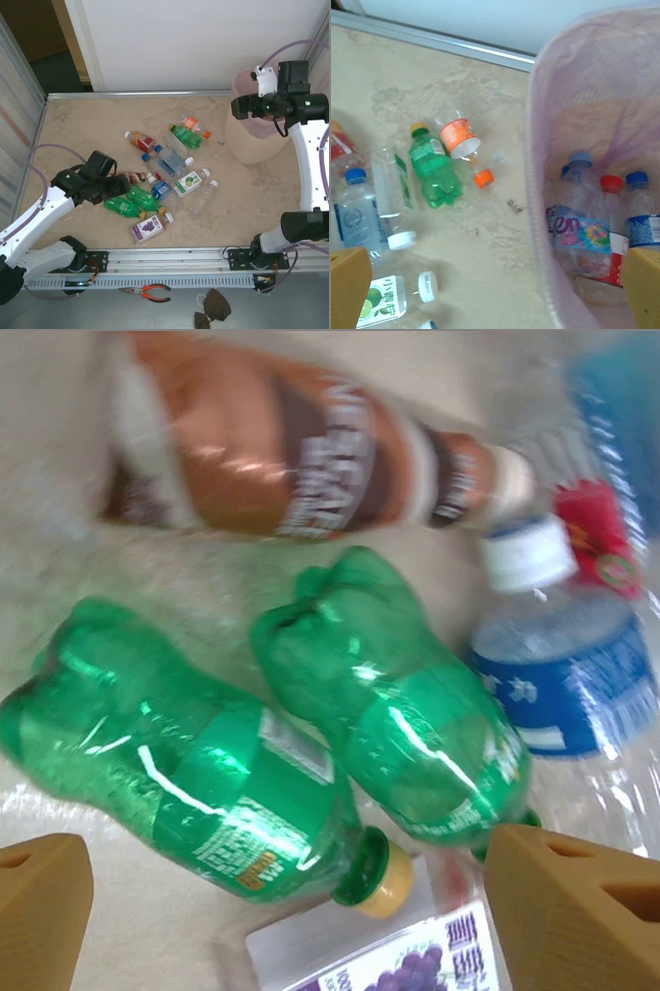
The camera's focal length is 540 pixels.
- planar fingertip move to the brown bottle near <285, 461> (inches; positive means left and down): +0.0, -2.2
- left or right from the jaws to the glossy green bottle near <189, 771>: left
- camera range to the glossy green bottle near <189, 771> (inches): 6.2
